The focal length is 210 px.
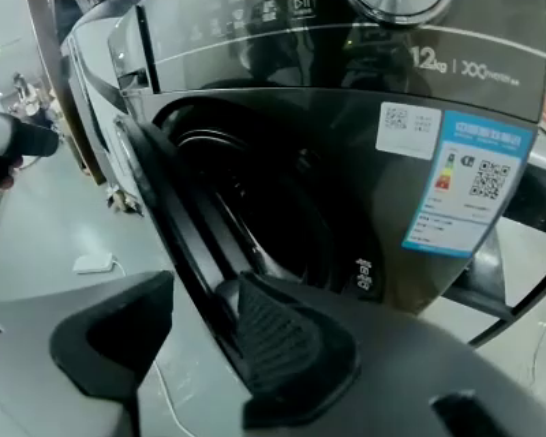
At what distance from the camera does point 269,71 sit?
0.142 m

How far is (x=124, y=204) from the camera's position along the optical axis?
106.7 cm

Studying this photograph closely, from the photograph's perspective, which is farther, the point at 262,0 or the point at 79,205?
the point at 79,205

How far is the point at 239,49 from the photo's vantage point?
0.138 m

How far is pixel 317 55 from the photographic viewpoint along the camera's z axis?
119 mm

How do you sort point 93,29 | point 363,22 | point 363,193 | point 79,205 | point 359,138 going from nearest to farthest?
1. point 363,22
2. point 359,138
3. point 363,193
4. point 93,29
5. point 79,205

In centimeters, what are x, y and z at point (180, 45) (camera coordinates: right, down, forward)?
(-9.0, -18.6, 15.8)

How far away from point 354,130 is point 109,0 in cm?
90.2

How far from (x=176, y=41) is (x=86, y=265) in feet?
3.683

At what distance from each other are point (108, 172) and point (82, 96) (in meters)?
0.459

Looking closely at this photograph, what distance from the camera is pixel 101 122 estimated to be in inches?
23.17

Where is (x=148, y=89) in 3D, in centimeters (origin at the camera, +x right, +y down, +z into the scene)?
(-18.1, -19.3, 23.1)

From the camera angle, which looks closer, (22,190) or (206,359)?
(206,359)

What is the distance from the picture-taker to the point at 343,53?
11.2 cm

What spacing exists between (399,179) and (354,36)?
10.4cm

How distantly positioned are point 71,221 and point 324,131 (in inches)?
66.12

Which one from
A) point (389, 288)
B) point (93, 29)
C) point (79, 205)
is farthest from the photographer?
point (79, 205)

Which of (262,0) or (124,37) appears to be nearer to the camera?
(262,0)

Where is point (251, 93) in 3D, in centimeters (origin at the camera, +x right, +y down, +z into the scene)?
(-1.4, -11.0, 16.2)

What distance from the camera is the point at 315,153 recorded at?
6.79 inches

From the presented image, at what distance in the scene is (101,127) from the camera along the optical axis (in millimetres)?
608

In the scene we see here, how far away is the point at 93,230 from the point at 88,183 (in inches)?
30.75

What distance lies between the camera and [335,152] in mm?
164
